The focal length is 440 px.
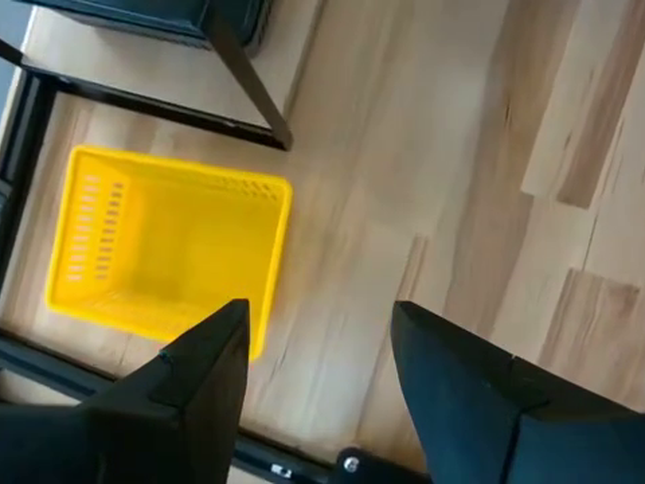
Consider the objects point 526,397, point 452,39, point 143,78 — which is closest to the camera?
point 526,397

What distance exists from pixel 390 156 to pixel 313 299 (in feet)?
0.379

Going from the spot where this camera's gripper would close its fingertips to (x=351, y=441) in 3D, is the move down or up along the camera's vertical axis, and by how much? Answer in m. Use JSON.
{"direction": "down", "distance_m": 0.123}

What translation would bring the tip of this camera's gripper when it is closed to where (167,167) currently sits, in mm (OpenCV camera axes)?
(-102, -68, 164)

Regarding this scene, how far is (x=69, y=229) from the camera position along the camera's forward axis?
0.927 ft

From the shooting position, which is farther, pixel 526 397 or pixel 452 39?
pixel 452 39

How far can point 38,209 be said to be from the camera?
339 mm

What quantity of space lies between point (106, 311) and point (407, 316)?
10.03 inches

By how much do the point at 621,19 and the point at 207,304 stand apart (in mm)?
344

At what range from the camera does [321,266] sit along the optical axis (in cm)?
31.7

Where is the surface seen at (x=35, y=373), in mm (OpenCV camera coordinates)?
(-222, 102, 318)

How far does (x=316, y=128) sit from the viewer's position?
31.9 centimetres

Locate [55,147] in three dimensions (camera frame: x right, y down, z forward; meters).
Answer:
(-0.218, -0.078, 0.339)

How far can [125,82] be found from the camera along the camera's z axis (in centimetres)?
28.9

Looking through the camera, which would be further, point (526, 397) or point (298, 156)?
point (298, 156)

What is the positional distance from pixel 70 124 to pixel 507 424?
1.243ft

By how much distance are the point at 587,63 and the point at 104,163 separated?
13.13 inches

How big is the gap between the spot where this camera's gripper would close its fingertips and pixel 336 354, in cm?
21.4

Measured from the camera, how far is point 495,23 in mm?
309

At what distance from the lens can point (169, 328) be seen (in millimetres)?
277

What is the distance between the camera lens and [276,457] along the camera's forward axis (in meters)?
0.305

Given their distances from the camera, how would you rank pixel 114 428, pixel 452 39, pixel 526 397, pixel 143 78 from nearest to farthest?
pixel 114 428 < pixel 526 397 < pixel 143 78 < pixel 452 39

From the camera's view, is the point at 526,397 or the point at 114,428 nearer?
the point at 114,428

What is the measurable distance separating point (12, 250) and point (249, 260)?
0.203 m

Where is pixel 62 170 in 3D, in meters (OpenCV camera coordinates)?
(-0.212, -0.059, 0.338)

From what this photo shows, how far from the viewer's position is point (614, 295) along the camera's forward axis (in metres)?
0.298

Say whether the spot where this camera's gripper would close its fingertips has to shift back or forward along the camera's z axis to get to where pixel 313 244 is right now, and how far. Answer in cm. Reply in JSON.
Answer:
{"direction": "forward", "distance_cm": 20.8}
